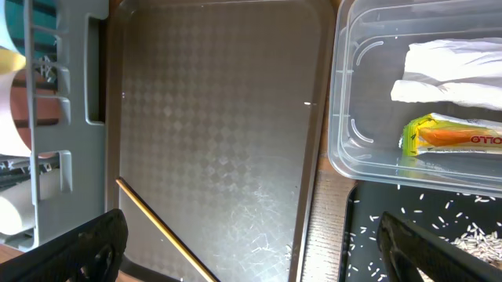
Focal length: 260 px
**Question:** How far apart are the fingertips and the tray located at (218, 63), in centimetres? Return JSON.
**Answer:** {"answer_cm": 25.6}

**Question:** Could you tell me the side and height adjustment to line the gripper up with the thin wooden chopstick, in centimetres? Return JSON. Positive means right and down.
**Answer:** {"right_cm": -9.8, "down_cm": 21.6}

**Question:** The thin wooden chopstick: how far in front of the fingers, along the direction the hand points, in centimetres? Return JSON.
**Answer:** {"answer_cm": 19.2}

